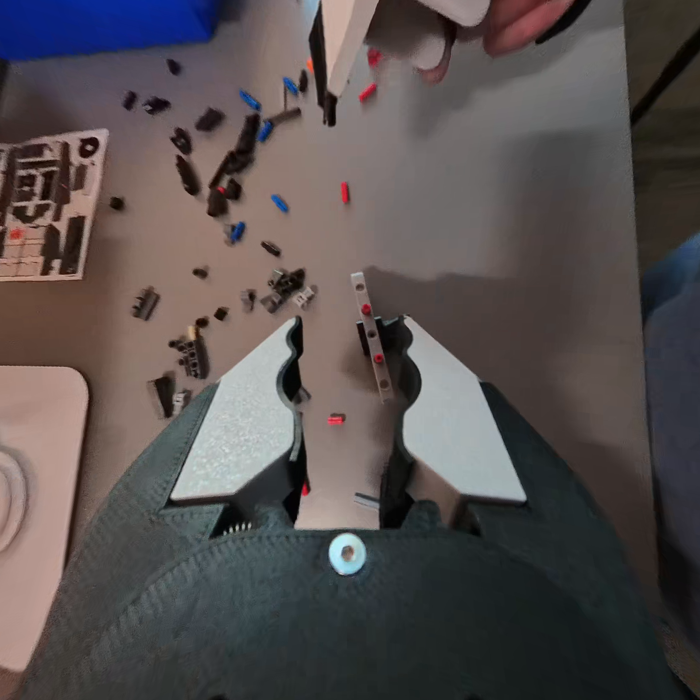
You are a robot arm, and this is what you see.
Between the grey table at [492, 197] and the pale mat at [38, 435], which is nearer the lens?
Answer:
The grey table is the nearer one.
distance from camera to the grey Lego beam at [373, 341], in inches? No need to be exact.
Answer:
That's 7 inches.
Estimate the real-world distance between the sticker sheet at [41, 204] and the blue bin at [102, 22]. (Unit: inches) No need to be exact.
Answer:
Somewhere around 7 inches.
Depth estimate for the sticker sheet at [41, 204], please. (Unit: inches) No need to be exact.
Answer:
It's about 11 inches away.
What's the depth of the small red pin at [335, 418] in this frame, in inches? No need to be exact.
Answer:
Looks like 8 inches.
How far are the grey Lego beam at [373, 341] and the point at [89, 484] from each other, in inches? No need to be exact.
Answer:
approx 10 inches
